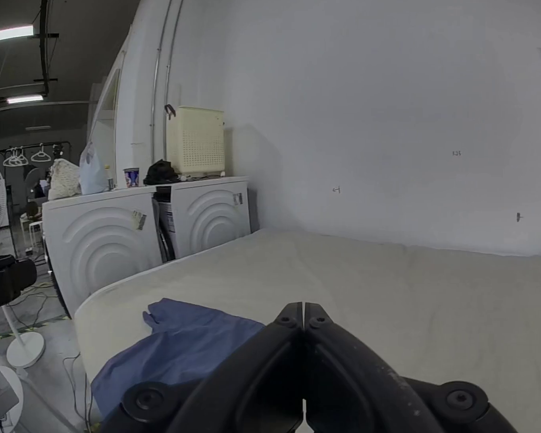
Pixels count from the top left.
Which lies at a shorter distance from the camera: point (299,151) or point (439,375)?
point (439,375)
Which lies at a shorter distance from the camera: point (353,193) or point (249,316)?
point (249,316)
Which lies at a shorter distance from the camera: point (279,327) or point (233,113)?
point (279,327)
